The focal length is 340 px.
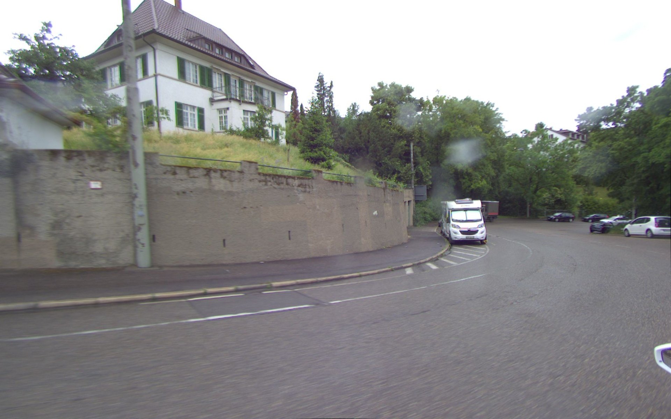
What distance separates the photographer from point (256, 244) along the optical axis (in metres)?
11.5

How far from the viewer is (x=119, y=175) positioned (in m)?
9.29

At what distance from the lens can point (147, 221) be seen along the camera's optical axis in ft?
31.7

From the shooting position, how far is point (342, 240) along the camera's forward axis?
14.5 metres

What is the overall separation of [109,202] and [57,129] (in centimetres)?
421

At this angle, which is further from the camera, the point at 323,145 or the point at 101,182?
the point at 323,145

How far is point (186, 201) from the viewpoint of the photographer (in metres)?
10.3

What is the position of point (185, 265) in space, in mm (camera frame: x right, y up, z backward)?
(-4230, -1426, -9545)

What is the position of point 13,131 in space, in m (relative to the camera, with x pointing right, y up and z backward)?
(-7.92, 1.90, -8.40)

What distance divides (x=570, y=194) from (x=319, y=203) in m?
60.5

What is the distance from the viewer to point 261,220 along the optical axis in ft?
38.5

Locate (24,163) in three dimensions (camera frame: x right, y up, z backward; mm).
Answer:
(-7645, 1131, -8390)

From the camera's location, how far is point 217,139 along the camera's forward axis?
18.4m

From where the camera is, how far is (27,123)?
9.05 metres

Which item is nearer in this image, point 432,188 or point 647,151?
point 647,151

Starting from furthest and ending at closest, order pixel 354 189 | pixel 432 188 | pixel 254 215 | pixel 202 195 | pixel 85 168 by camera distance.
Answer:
pixel 432 188
pixel 354 189
pixel 254 215
pixel 202 195
pixel 85 168

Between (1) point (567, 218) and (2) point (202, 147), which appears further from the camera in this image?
(1) point (567, 218)

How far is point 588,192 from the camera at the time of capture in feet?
209

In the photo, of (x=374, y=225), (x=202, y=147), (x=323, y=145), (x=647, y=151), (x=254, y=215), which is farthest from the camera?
(x=647, y=151)

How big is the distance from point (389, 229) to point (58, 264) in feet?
46.6

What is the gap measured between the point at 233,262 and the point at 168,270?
2.07m

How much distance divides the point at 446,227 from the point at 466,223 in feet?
6.29

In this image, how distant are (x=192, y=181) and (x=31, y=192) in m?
3.71
